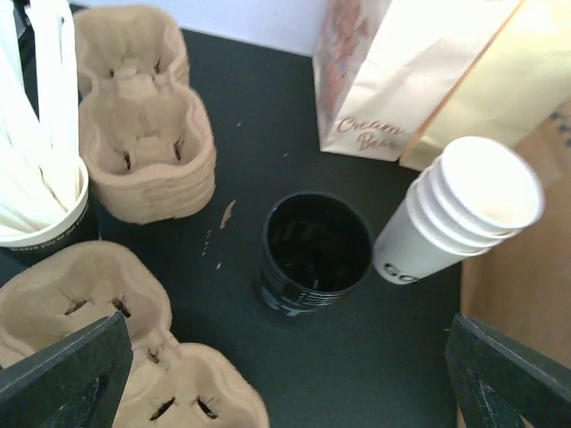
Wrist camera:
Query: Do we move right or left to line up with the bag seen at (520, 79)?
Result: right
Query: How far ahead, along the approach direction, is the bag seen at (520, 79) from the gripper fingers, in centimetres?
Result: approximately 31.9 cm
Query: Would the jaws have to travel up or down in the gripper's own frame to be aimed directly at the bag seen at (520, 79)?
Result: up
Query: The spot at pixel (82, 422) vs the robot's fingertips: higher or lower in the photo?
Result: lower
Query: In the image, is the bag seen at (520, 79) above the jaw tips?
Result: yes
